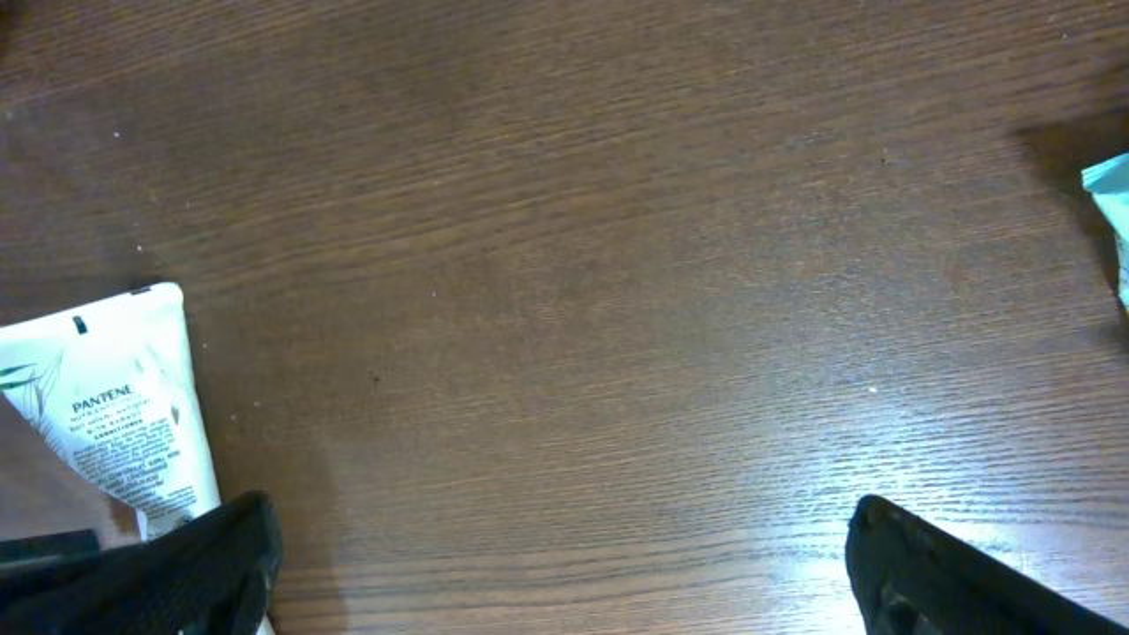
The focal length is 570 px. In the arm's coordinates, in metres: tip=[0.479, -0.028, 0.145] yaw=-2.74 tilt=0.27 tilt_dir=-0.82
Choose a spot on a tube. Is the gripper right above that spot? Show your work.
Tube: pixel (96, 360)
Spot straight below the gripper: (595, 338)
Offset right in the picture ~ -0.208 m
Offset up in the picture ~ -0.009 m
Picture right, in the arm's axes = (cos(yaw), sin(yaw)) = (cos(-2.74), sin(-2.74)) = (-0.920, -0.391)
Picture up, in the arm's axes = (-sin(yaw), cos(yaw)) = (0.391, -0.920)
Move = offset right * picture right + offset up * picture up = -0.208 * (-0.920, -0.391) + (-0.009) * (0.391, -0.920) = (0.188, 0.090) m
New position = tip + move = (0.479, -0.028) + (0.188, 0.090) = (0.667, 0.062) m
Distance to move = sqrt(0.188**2 + 0.090**2) = 0.208 m
Lined up (within 0.02 m)? 0.208 >= 0.02, so no
